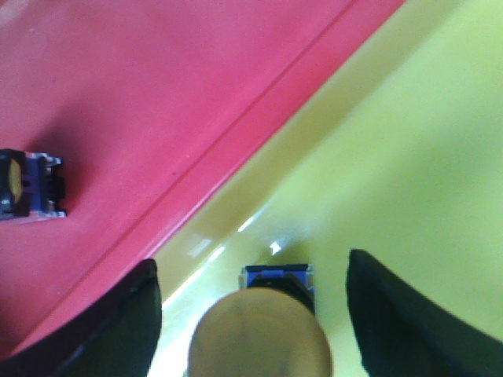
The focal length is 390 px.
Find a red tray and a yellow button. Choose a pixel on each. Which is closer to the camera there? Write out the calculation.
Red tray: pixel (158, 94), depth ~ 19.1 cm
Yellow button: pixel (261, 334), depth ~ 9.9 cm
Comparison: 9.9 < 19.1
Answer: yellow button
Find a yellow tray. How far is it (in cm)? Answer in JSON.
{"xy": [409, 157], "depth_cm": 16.9}
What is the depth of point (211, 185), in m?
0.150
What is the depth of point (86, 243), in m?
0.191
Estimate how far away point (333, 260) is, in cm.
17.1
